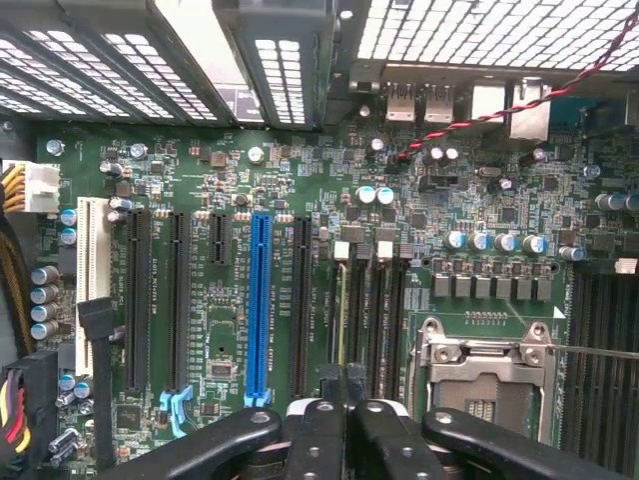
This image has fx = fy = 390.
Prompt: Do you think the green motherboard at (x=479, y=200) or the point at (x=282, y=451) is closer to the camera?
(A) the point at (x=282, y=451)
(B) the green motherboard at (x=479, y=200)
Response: A

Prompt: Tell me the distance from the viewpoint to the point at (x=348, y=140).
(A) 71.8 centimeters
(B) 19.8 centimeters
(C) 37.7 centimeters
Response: B

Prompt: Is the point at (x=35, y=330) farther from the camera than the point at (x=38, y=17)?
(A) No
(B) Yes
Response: B

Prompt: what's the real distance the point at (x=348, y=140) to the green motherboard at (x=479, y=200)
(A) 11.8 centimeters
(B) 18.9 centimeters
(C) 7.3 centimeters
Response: C

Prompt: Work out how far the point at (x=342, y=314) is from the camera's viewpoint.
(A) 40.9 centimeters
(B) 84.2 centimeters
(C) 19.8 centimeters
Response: C

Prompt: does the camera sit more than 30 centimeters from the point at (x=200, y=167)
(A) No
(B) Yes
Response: A

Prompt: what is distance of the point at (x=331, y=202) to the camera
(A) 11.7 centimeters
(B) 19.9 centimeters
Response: B

